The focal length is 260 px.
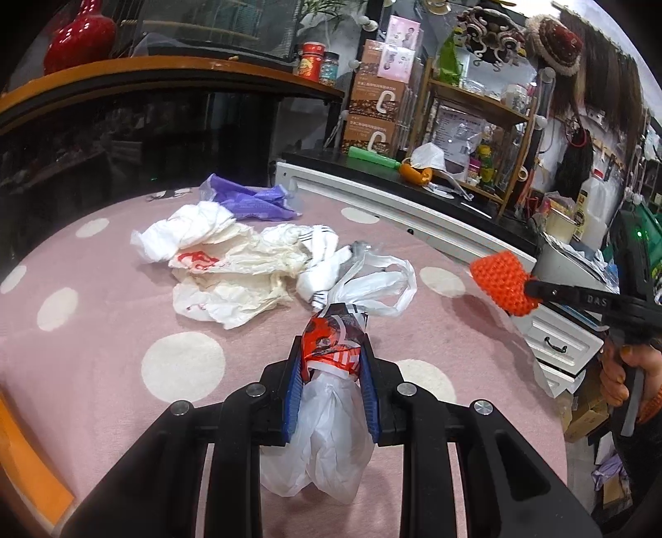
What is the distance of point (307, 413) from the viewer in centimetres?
9.3

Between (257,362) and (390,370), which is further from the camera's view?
(257,362)

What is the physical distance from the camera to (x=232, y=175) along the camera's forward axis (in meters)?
1.215

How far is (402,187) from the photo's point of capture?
595 mm

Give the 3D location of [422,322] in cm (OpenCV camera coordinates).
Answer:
(9.4, 4.7, 25.0)

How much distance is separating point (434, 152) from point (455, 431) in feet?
2.436

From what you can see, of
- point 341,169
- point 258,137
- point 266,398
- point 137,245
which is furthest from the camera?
point 258,137

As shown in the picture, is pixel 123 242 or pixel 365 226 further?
pixel 365 226

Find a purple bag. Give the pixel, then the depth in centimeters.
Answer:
(248, 198), 34.3 centimeters

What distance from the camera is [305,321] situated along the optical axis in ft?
0.736

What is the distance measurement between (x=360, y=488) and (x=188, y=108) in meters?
1.637

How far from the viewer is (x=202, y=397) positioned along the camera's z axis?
145mm

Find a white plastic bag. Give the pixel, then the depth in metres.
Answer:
[327, 438], 0.087 metres

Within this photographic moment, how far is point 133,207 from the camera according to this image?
348 mm

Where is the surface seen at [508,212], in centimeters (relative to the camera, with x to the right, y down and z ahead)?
(58.1, -21.2, 66.7)

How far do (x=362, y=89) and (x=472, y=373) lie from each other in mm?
907

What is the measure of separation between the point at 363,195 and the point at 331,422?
0.612m

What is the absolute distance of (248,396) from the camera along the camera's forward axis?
0.072 m

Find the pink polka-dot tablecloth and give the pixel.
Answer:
[103,363]

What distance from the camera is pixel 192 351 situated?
0.171 m
